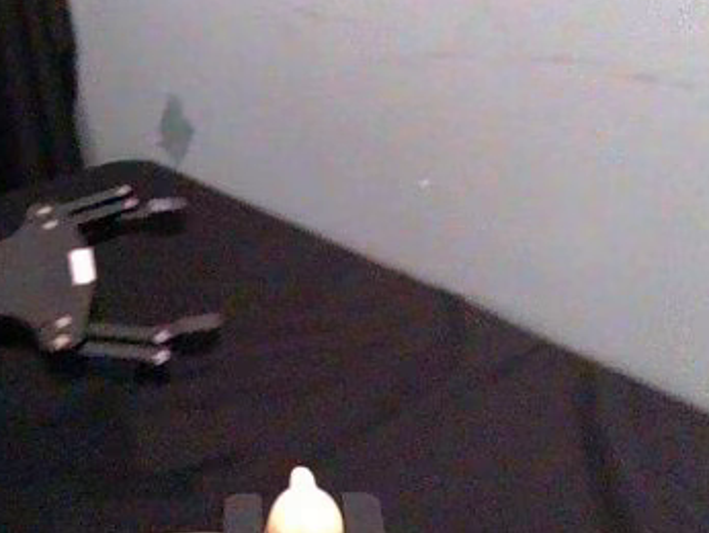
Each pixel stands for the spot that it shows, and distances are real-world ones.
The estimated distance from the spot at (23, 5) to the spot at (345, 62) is 45.7 cm.
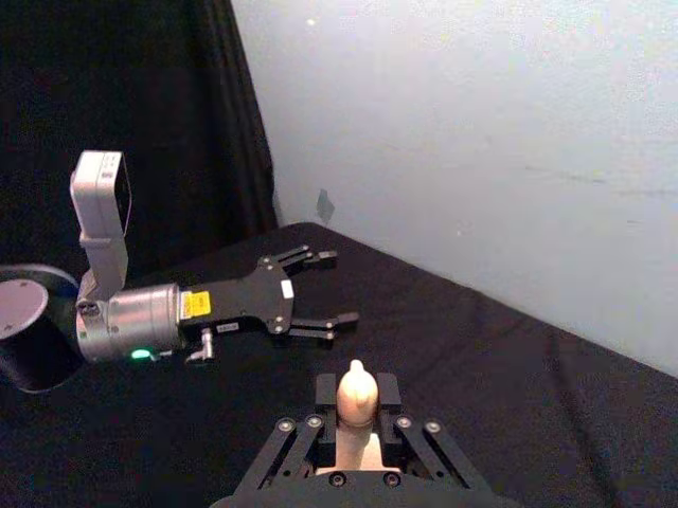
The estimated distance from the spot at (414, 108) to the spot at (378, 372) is 33.7 cm.
